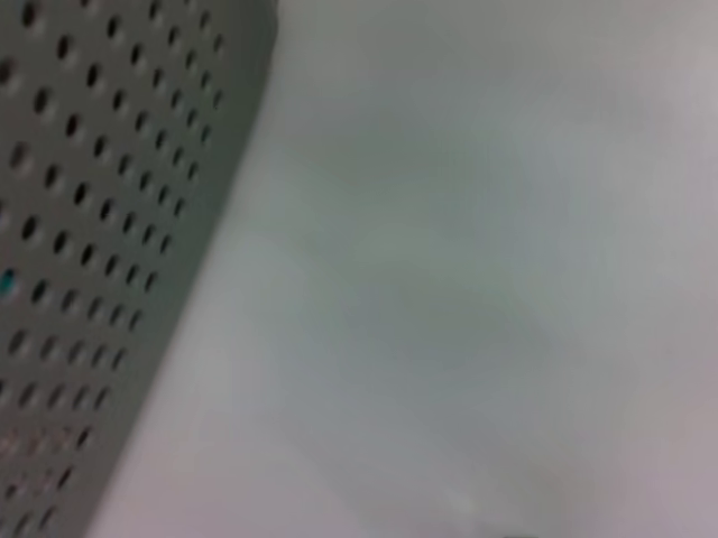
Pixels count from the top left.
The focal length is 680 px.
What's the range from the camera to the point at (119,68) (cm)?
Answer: 13 cm.
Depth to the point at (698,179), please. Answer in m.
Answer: 0.20 m.
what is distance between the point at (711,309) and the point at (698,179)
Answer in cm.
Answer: 4 cm.
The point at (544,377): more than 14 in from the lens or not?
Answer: Nope.
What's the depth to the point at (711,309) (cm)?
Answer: 19 cm.
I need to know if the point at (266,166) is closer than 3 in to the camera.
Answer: Nope.
